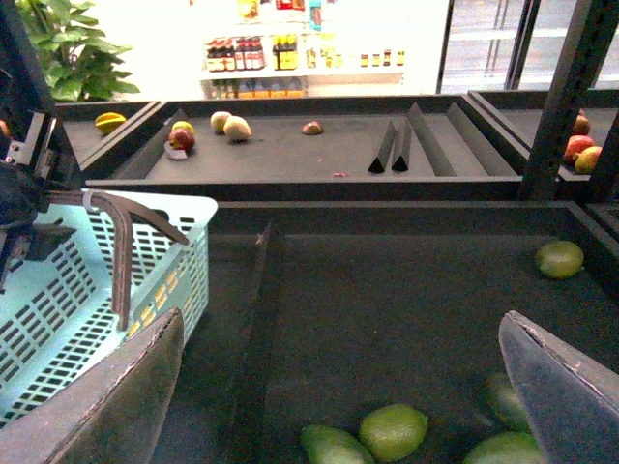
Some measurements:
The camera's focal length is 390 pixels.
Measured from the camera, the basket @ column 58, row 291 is 60.3cm away.
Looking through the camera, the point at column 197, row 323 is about 63.0cm away.
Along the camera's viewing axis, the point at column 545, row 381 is 8.2cm out.
